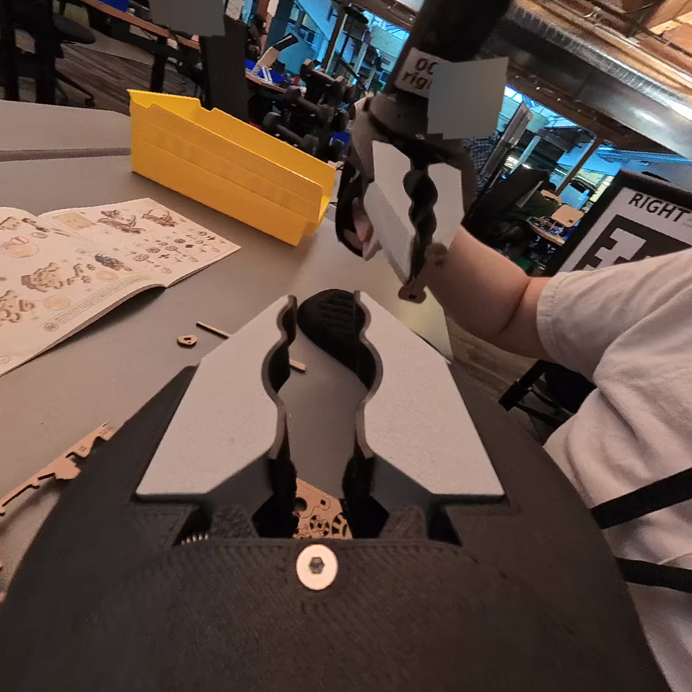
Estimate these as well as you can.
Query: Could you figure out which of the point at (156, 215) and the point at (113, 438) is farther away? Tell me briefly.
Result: The point at (156, 215) is further.
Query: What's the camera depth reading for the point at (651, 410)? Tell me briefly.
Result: Close to 0.279 m.
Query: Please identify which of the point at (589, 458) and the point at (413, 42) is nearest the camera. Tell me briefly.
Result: The point at (413, 42) is nearer.
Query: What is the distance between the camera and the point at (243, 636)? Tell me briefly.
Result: Its depth is about 0.045 m.
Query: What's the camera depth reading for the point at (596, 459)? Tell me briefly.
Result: 0.293 m or so.
